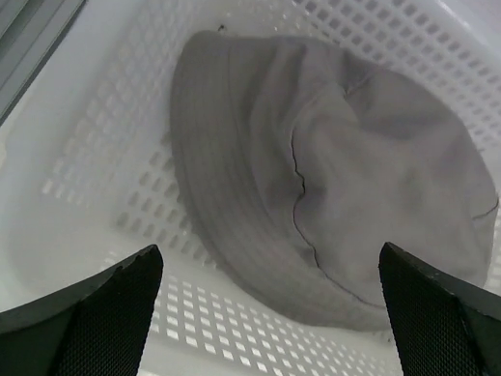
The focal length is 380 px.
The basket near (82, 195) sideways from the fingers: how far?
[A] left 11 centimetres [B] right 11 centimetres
[A]
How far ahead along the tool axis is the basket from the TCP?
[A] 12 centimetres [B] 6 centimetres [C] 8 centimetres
[B]
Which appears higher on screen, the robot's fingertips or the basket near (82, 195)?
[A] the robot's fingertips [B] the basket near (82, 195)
[B]
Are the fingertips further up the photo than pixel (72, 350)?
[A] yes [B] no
[A]
